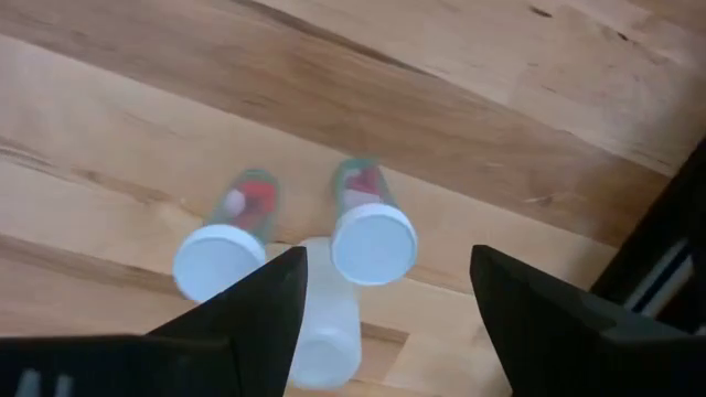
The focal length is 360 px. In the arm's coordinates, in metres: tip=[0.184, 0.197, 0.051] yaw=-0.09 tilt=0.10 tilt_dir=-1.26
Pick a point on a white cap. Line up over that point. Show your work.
White cap: pixel (218, 255)
Where the gripper would land: (396, 258)
Gap right in the image ≈ -0.051 m
Gap up in the image ≈ 0.005 m
Image right, in the arm's axes = (cos(yaw), sin(yaw)) = (cos(-0.09), sin(-0.09)) = (0.996, -0.090)
Image up, in the arm's axes = (-sin(yaw), cos(yaw)) = (0.090, 0.996)
Move = gap right × image right + gap up × image up = -0.051 × (0.996, -0.090) + 0.005 × (0.090, 0.996) = (-0.050, 0.010) m
Target = tip + move = (0.184, 0.197) + (-0.050, 0.010) = (0.134, 0.207) m
Length of the move = √((-0.050)² + 0.010²) = 0.051 m
Lined up before the move (within 0.02 m)? 0.051 ≥ 0.02, so no
